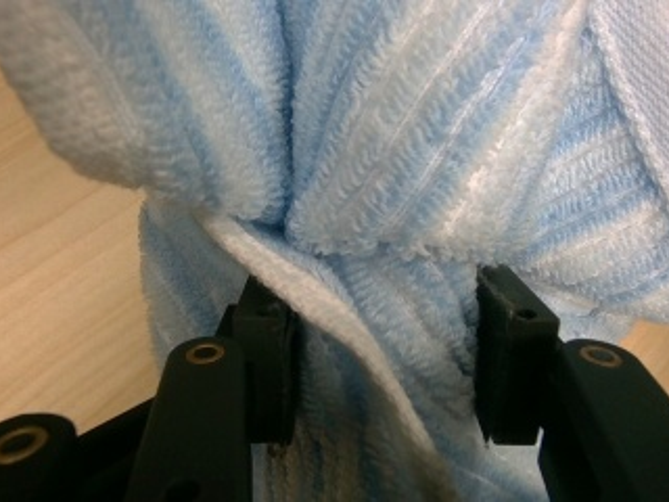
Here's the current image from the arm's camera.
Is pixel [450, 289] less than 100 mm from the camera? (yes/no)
yes
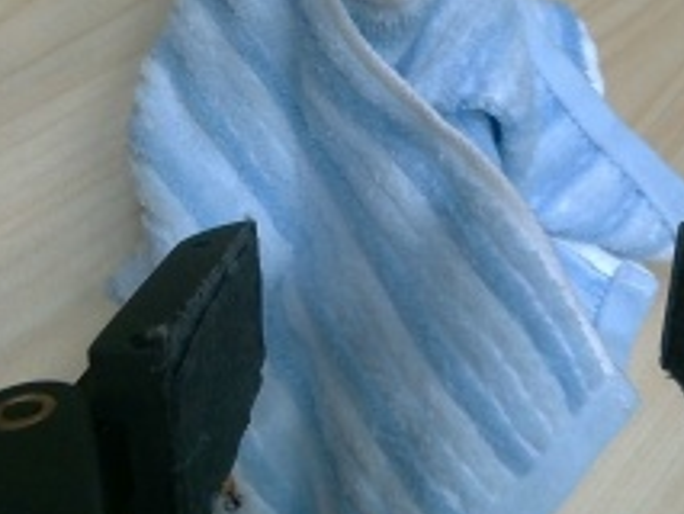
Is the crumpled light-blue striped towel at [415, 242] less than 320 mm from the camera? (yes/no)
yes
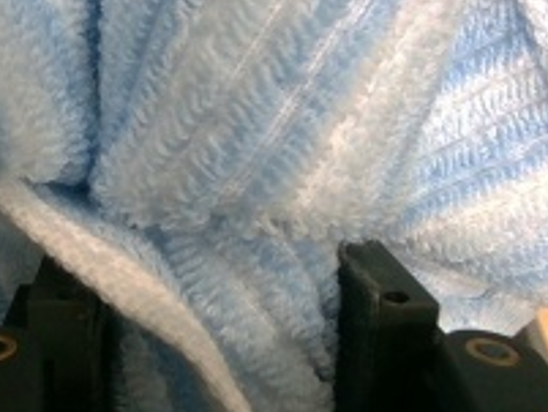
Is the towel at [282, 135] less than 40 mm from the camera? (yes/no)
no
